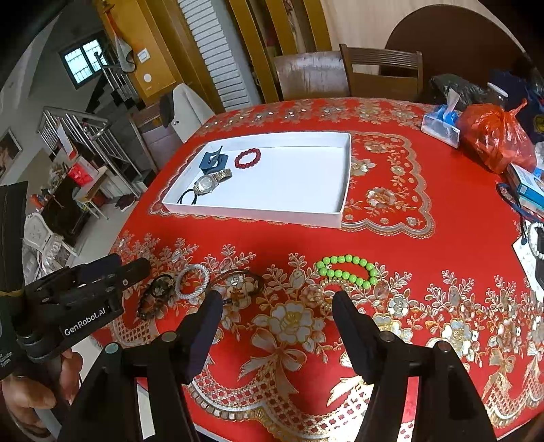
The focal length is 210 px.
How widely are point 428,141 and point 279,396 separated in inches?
21.36

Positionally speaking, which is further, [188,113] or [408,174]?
[188,113]

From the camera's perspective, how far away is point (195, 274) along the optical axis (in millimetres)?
295

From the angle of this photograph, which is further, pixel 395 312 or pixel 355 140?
pixel 355 140

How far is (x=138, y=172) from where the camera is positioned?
1.954 meters

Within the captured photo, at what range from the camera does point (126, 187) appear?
2041mm

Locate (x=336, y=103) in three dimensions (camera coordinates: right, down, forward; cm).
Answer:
(18.8, -41.5, 51.4)

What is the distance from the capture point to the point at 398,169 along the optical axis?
31.2cm

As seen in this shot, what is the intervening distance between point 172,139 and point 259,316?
1088 millimetres

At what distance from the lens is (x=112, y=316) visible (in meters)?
0.097

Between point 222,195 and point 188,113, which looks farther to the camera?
point 188,113

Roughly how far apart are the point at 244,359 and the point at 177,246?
22.3 cm

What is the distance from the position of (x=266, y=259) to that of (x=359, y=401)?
0.692ft

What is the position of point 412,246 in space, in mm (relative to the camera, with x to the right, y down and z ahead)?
(182, 7, 233)

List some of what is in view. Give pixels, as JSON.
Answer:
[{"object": "tissue pack", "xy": [440, 124]}, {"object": "pale beaded ring", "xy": [328, 292]}, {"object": "green bead bracelet", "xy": [345, 270]}, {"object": "orange bag", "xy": [493, 139]}]

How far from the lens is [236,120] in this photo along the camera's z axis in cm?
59.4

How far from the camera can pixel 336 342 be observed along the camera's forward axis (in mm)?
200

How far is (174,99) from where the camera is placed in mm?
766
